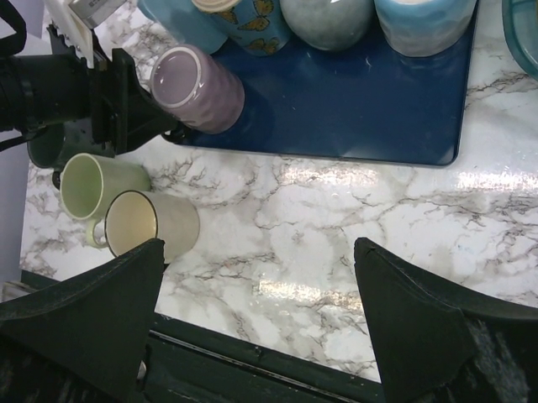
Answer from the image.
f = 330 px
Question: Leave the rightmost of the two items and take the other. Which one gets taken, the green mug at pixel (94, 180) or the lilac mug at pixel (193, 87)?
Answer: the green mug

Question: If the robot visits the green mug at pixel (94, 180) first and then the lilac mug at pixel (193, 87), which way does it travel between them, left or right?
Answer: right

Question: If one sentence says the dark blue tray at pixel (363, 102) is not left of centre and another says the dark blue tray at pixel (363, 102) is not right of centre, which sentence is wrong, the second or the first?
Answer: the second

